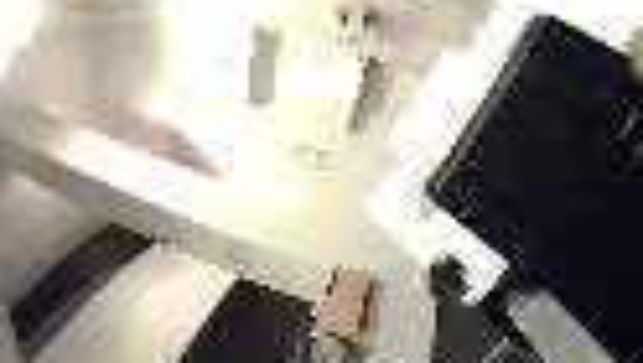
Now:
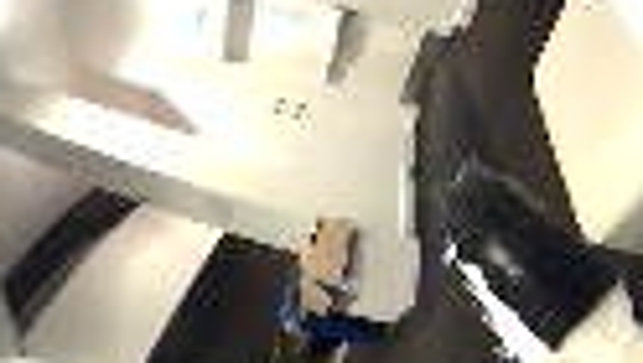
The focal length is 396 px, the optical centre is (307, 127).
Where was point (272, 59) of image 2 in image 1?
[295, 106]
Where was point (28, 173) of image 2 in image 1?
[44, 205]
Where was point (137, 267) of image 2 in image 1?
[144, 310]
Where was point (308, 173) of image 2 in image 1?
[326, 222]
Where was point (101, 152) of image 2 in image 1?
[119, 189]
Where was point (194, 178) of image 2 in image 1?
[210, 221]
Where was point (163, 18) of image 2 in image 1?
[189, 60]
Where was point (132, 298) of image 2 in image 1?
[137, 340]
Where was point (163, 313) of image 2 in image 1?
[167, 358]
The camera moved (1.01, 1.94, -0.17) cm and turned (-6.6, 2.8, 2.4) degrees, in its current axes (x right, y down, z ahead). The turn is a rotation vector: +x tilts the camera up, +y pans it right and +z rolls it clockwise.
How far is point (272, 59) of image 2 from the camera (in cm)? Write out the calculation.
Match in image 1: (295, 106)
Lens distortion: small
Without the rotation = (295, 106) rotated by (6.6, -2.8, -2.4) degrees = (273, 61)
Disparity in y = 61 − 59 = 2 px, too small to triangulate
Depth ≈ 395.1 cm
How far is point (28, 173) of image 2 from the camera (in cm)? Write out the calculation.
Match in image 1: (44, 205)
Lens distortion: too large to triangulate
Depth ≈ 412.3 cm
